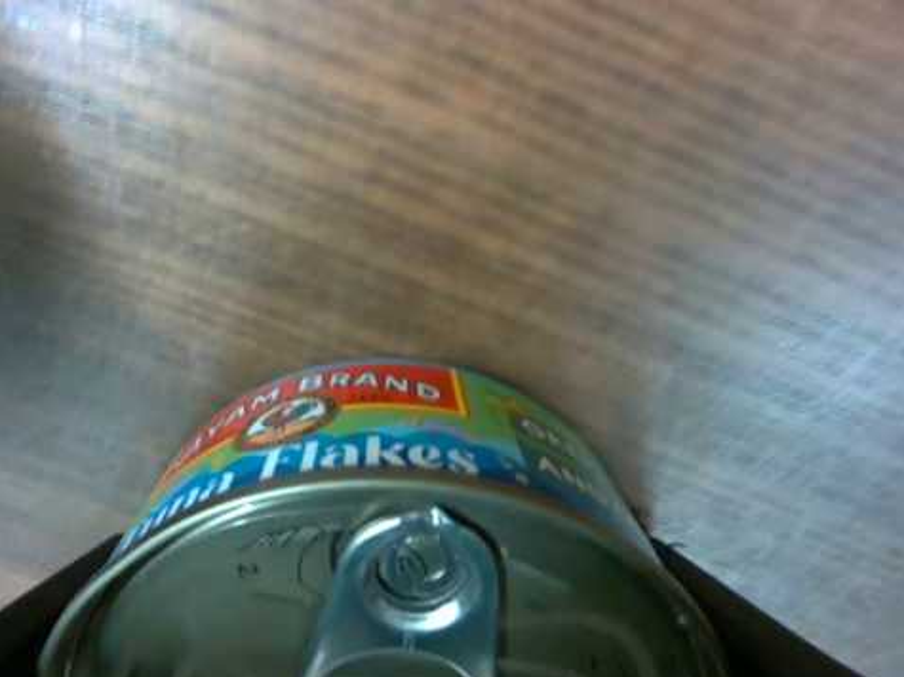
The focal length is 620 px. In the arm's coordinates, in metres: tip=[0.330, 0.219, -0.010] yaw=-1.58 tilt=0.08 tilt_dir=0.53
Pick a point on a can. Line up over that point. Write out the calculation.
Can: at (387, 535)
Spot straight below the gripper: (387, 552)
Offset right in the picture ≈ 0.001 m
Offset up in the picture ≈ 0.024 m
Picture right, in the arm's axes = (cos(yaw), sin(yaw)) = (cos(-1.58), sin(-1.58)) = (-0.009, -1.000)
Picture up, in the arm's axes = (-sin(yaw), cos(yaw)) = (1.000, -0.009)
Move = offset right × picture right + offset up × picture up = 0.001 × (-0.009, -1.000) + 0.024 × (1.000, -0.009) = (0.024, -0.001) m
Goal = tip + move = (0.330, 0.219) + (0.024, -0.001) = (0.354, 0.218) m
Length of the move = √(0.024² + (-0.001)²) = 0.024 m
Already lined up (within 0.02 m)? 0.024 ≥ 0.02, so no
